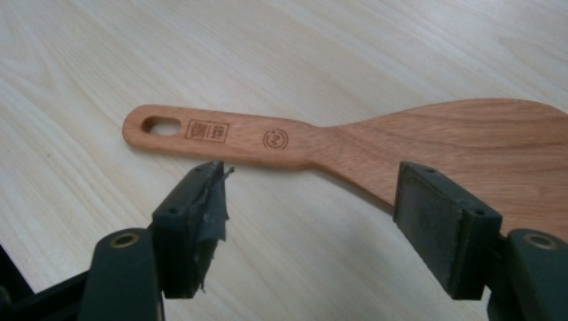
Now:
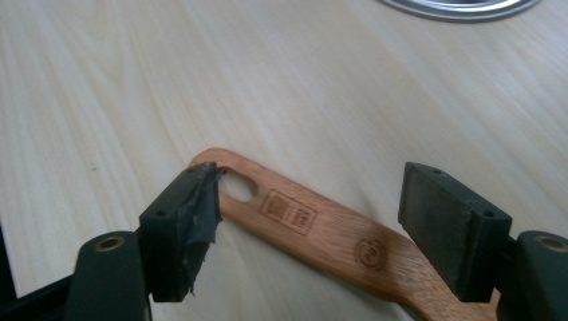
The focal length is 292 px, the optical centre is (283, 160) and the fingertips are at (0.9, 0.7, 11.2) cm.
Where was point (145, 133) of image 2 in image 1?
[83, 116]
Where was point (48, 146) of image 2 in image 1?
[4, 150]
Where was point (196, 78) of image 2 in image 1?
[114, 65]
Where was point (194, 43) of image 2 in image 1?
[105, 40]
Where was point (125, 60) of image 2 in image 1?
[50, 69]
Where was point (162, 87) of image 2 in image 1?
[88, 80]
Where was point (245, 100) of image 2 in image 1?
[159, 69]
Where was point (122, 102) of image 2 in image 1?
[57, 100]
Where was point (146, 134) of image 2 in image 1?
[84, 117]
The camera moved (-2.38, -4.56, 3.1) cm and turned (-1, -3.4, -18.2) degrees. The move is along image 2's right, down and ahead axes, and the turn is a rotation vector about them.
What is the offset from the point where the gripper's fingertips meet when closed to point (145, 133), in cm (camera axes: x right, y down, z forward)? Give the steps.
Same point in image 1: (83, 116)
Lens distortion: small
Corrected for the turn = (83, 116) rotated by (1, 3.4, 18.2) degrees = (130, 57)
Shift in y = 57 − 133 = -76 px
Pixels from centre = 57 − 160 = -103 px
Depth = (focal length × move down − pixels from centre × move ahead) ÷ shift = (292 × (-4.56) − (-103) × 3.1) ÷ (-76) = (-1331.52 − (-319.3)) ÷ (-76) = -1012.22 ÷ (-76) = 13.3 cm
Right of the camera = (x − centre x) × depth ÷ focal length = (145 − 283) × 13.3 ÷ 292 = -6.3 cm
Down from the camera = (y − centre y) × depth ÷ focal length = (133 − 160) × 13.3 ÷ 292 = -1.2 cm
From the fingertips = (right, down, depth) − fingertips = (-6.3, -1.2, 13.3) − (0.9, 0.7, 11.2) = (-7.2, -1.9, 2.1) cm
Is that point where the fingertips would close? no
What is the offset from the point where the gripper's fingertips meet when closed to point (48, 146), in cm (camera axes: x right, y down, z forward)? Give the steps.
Same point in image 1: (4, 150)
Lens distortion: small
Corrected for the turn = (4, 150) rotated by (1, 3.4, 18.2) degrees = (51, 66)
Shift in y = 66 − 146 = -80 px
Pixels from centre = 66 − 160 = -94 px
Depth = (focal length × move down − pixels from centre × move ahead) ÷ shift = (292 × (-4.56) − (-94) × 3.1) ÷ (-80) = (-1331.52 − (-291.4)) ÷ (-80) = -1040.12 ÷ (-80) = 13.0 cm
Right of the camera = (x − centre x) × depth ÷ focal length = (48 − 283) × 13.0 ÷ 292 = -10.5 cm
Down from the camera = (y − centre y) × depth ÷ focal length = (146 − 160) × 13.0 ÷ 292 = -0.6 cm
From the fingertips = (right, down, depth) − fingertips = (-10.5, -0.6, 13.0) − (0.9, 0.7, 11.2) = (-11.4, -1.3, 1.8) cm
Is that point where the fingertips would close? no
